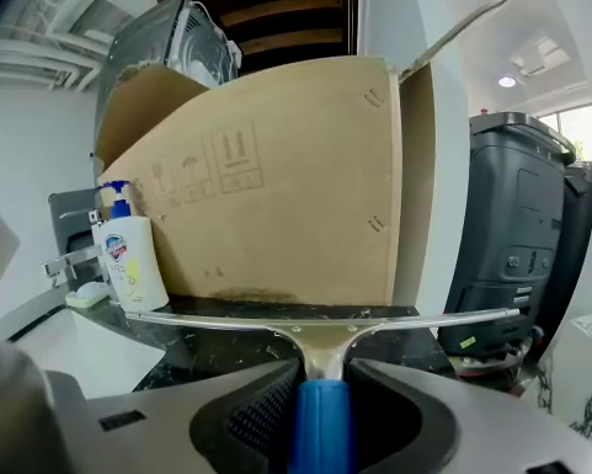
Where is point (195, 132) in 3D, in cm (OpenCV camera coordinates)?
(-11.8, -12.3, 19.8)

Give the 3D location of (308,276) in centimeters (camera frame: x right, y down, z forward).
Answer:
(1.6, 5.1, 23.9)

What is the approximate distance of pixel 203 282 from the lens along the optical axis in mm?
283

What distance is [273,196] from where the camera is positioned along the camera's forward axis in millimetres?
209

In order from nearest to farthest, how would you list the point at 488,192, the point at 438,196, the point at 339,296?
the point at 339,296
the point at 438,196
the point at 488,192

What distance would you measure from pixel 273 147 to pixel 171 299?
29.8 centimetres

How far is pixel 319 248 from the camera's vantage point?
0.22 m

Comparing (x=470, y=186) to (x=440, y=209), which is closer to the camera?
(x=440, y=209)

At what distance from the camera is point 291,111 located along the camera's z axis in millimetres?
172

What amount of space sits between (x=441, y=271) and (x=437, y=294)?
7.3 centimetres

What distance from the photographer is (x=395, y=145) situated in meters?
0.17

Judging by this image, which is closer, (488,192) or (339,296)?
(339,296)

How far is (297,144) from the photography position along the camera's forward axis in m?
0.18

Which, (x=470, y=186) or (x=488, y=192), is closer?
(x=488, y=192)

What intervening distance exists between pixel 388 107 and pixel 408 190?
1.217 ft

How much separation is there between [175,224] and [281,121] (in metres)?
0.20

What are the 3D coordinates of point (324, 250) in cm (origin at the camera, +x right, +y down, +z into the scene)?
(3.4, 1.6, 22.1)

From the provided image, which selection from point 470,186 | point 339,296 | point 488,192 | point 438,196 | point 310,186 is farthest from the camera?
point 470,186

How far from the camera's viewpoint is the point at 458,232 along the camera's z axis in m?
0.36

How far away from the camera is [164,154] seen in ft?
0.71

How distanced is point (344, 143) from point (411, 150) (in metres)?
0.38

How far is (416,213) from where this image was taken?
16.67 inches

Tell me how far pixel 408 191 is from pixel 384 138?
1.191 feet
